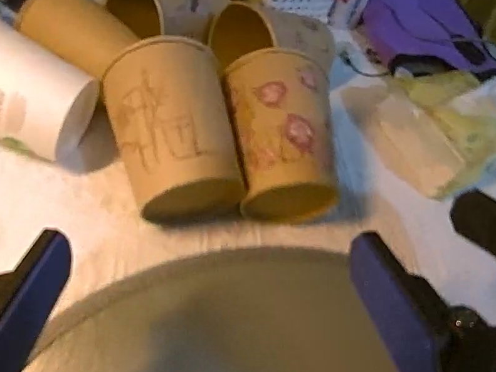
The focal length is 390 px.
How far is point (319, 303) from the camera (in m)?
0.183
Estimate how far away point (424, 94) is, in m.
0.266
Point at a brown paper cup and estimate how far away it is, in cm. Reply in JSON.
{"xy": [277, 91], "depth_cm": 20.6}
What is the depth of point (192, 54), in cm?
20.6
